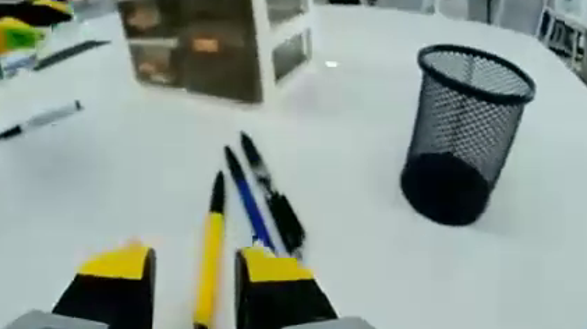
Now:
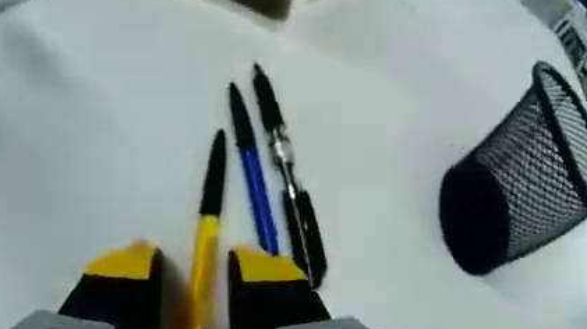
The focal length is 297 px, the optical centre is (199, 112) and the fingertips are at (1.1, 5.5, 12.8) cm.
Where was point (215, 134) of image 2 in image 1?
[216, 174]
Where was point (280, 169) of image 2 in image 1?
[262, 184]
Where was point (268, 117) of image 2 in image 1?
[251, 158]
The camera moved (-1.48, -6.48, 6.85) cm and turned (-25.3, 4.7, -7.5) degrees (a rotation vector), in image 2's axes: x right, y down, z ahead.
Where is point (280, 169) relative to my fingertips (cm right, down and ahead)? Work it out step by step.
Same point in image 1: (262, 184)
Lens distortion: small
With the camera's turn undone = (262, 184) rotated by (25.3, -4.7, 7.5) degrees = (235, 57)
Parallax in y = 57 - 169 = -112 px
Pixels from centre = 57 - 112 = -55 px
Depth = (focal length * move down - pixels from centre * move ahead) / parallax = (297 * (-6.48) - (-55) * 6.85) / (-112) = (-1924.56 - (-376.75)) / (-112) = -1547.81 / (-112) = 13.8 cm
Right of the camera ~ 4.0 cm
Down from the camera ~ 2.8 cm
From the fingertips = (right, down, depth) - fingertips = (4.0, 2.8, 13.8) - (1.1, 5.5, 12.8) = (2.9, -2.7, 1.0) cm
Is that point where the fingertips would close? no
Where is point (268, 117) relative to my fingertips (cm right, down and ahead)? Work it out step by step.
Same point in image 1: (251, 158)
Lens distortion: small
With the camera's turn undone = (251, 158) rotated by (25.3, -4.7, 7.5) degrees = (229, 30)
Parallax in y = 30 - 117 = -87 px
Pixels from centre = 30 - 112 = -82 px
Depth = (focal length * move down - pixels from centre * move ahead) / parallax = (297 * (-6.48) - (-82) * 6.85) / (-87) = (-1924.56 - (-561.7)) / (-87) = -1362.86 / (-87) = 15.7 cm
Right of the camera = (x - centre x) * depth / focal length = (268 - 199) * 15.7 / 297 = 3.6 cm
Down from the camera = (y - centre y) * depth / focal length = (117 - 112) * 15.7 / 297 = 0.3 cm
From the fingertips = (right, down, depth) - fingertips = (3.6, 0.3, 15.7) - (1.1, 5.5, 12.8) = (2.5, -5.2, 2.9) cm
Is that point where the fingertips would close? no
